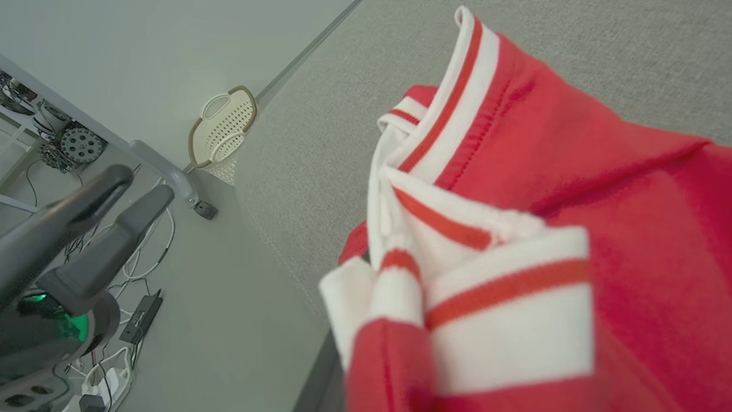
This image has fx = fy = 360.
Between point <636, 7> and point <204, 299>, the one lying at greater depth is point <204, 299>.
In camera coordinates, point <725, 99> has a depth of 16 cm.
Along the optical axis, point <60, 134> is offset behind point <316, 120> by 124 cm.
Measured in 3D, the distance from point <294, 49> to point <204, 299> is 73 cm.
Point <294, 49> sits 108 cm from the camera.
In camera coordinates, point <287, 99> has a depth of 46 cm.
